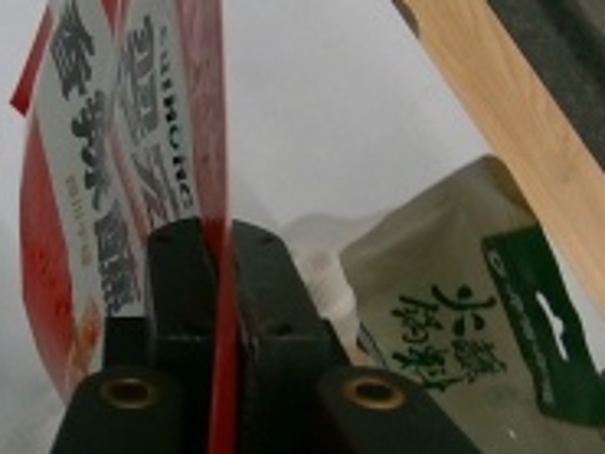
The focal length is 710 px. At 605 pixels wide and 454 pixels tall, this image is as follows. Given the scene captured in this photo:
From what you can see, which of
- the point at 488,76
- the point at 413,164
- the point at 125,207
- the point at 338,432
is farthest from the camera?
the point at 488,76

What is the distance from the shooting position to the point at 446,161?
1.536 feet

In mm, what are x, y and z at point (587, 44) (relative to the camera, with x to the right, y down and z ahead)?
(514, -341, 1466)

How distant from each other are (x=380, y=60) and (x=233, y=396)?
0.408m

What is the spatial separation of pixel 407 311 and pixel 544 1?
49.63 inches

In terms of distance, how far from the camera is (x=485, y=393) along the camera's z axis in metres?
0.326

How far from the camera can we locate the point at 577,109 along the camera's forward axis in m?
1.422

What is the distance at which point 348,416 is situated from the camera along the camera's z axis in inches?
2.75

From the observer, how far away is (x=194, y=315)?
0.083 metres

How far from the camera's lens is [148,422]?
2.59 inches

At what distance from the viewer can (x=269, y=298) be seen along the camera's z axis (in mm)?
87

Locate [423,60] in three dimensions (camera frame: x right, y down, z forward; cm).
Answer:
(7.3, -10.6, 47.8)

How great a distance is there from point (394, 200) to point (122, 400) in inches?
15.08

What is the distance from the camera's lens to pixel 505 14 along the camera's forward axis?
1399 millimetres

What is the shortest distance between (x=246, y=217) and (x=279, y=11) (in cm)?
13.3

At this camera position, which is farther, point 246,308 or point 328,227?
point 328,227

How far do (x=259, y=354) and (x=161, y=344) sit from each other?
1.1cm

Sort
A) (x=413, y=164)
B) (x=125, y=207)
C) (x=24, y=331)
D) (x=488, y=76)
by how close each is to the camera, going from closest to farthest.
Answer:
(x=125, y=207), (x=24, y=331), (x=413, y=164), (x=488, y=76)

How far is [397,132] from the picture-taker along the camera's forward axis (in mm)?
458

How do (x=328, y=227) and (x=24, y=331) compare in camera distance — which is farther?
(x=328, y=227)

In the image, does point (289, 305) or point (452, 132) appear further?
point (452, 132)

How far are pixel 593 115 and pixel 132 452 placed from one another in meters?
1.488

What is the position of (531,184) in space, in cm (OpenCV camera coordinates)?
(14.9, -2.8, 52.1)
